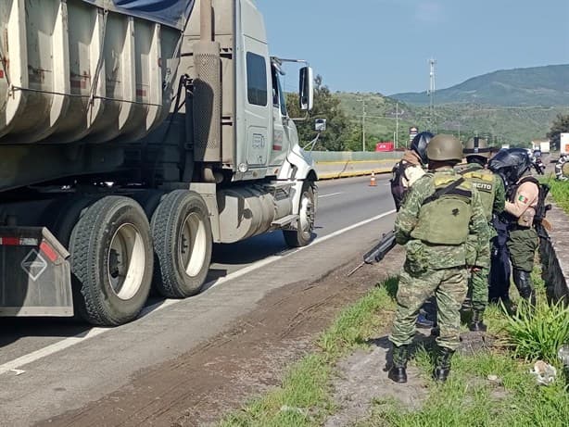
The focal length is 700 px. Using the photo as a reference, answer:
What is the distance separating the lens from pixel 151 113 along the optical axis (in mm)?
6699

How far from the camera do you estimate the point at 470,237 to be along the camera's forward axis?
16.0 ft

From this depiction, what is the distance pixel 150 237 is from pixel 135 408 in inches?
105

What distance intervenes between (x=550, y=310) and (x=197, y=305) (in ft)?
11.3

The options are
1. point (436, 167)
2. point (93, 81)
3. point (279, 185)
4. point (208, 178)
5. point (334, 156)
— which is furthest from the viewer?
point (334, 156)

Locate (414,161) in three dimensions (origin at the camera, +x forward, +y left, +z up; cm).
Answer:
(672, -124, 50)

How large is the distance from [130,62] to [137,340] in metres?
2.41

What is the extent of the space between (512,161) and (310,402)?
3198 millimetres

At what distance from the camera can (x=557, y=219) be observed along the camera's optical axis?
11.3 meters

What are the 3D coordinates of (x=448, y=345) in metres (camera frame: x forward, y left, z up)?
(4.68, -1.09, -0.88)

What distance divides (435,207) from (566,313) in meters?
1.40

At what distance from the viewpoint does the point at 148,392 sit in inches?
181

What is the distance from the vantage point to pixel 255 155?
30.7 feet

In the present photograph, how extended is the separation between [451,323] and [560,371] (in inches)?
30.9

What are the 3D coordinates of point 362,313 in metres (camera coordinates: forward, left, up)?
(6.65, -0.74, -0.95)

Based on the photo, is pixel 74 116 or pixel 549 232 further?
pixel 549 232

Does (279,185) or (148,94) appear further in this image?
(279,185)

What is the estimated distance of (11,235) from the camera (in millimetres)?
5453

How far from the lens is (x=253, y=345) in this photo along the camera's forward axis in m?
5.77

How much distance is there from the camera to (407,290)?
4.75 m

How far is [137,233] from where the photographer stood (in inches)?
258

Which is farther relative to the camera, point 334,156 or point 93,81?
point 334,156

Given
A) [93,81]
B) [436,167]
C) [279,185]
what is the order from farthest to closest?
1. [279,185]
2. [93,81]
3. [436,167]
